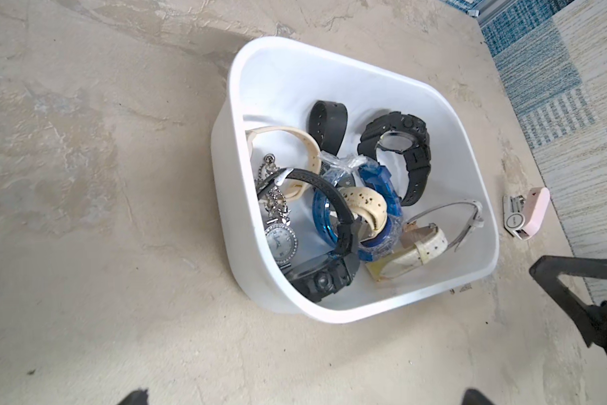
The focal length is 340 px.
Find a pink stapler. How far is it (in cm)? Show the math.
Location: (524, 212)
Edge pixels: (527, 194), (527, 239)
Size in the image = 239 - 194 = 45 px
Physical size ≈ 5.6 cm
Depth = focal length * physical size / size in the image = 340 * 5.6 / 45 = 42.3 cm
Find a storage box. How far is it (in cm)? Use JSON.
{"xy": [236, 79], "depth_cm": 17.7}
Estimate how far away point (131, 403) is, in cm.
8.7
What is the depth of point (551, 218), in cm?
55.7
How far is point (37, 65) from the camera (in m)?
0.187
